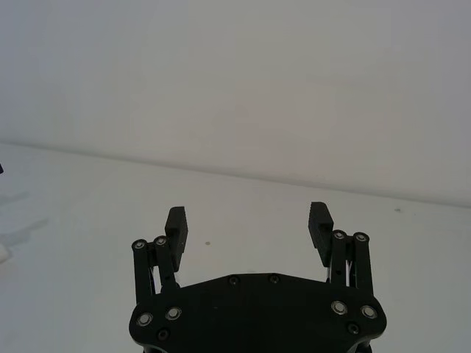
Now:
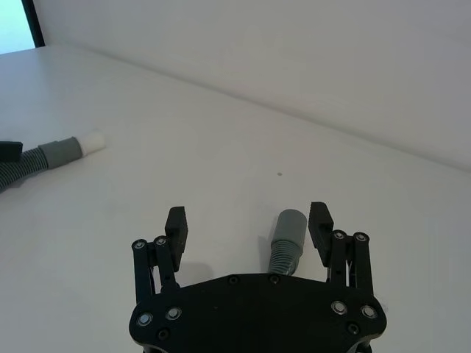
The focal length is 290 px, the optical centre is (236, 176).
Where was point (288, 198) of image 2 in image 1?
[213, 271]
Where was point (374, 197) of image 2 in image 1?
[300, 249]
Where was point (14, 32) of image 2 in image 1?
out of view
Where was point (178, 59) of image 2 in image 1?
[92, 139]
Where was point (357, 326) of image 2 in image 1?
on the gripper
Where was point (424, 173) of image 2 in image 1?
[344, 212]
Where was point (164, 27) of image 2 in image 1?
[72, 110]
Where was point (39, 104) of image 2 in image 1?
out of view
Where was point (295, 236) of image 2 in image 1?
hidden
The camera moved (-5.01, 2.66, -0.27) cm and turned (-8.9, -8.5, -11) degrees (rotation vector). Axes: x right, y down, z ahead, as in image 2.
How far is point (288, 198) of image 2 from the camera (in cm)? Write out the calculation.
Same point in image 1: (213, 271)
Lens distortion: small
Without the rotation = (213, 271) rotated by (8.9, 8.5, 11) degrees = (243, 221)
Disparity in x = 243 - 288 = -45 px
Pixels from centre = 243 - 236 = 7 px
Depth = (focal length * move right - pixels from centre * move ahead) / disparity = (290 * (-5.01) - 7 * (-0.27)) / (-45) = (-1452.9 - (-1.89)) / (-45) = -1451.01 / (-45) = 32.2 cm
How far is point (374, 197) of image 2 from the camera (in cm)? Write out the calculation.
Same point in image 1: (300, 249)
Lens distortion: small
Without the rotation = (300, 249) rotated by (8.9, 8.5, 11) degrees = (333, 220)
Disparity in x = 333 - 374 = -41 px
Pixels from centre = 333 - 236 = 97 px
Depth = (focal length * move right - pixels from centre * move ahead) / disparity = (290 * (-5.01) - 97 * (-0.27)) / (-41) = (-1452.9 - (-26.19)) / (-41) = -1426.71 / (-41) = 34.8 cm
